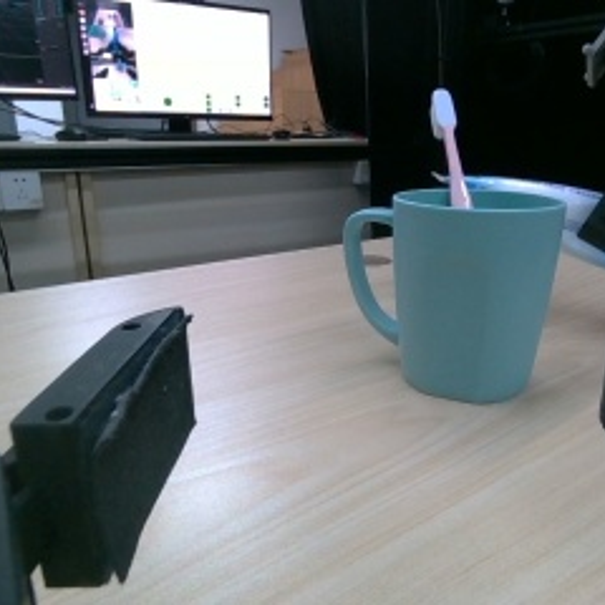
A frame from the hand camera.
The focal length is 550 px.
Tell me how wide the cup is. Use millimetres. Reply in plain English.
The width across the cup works out to 107 mm.

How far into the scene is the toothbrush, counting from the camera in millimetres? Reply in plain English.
Relative to the camera, the toothbrush sits at a depth of 331 mm.

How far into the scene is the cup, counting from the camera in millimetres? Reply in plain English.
The cup lies at roughly 250 mm from the camera.

